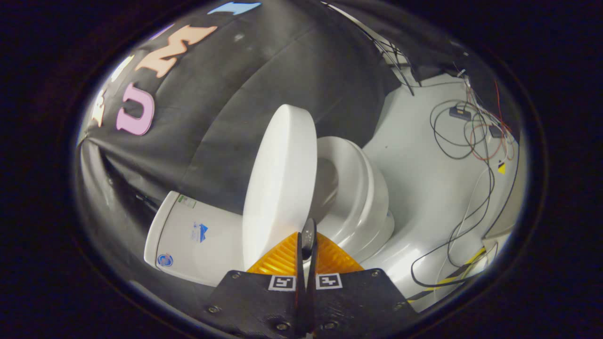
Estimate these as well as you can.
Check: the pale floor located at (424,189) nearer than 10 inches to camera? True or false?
false
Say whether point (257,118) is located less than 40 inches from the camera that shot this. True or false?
true
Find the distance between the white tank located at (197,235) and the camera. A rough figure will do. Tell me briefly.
Estimated at 14 inches.
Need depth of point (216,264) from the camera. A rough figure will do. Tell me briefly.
Looks like 12 inches.
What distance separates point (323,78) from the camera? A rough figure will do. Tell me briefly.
Estimated at 20 inches.
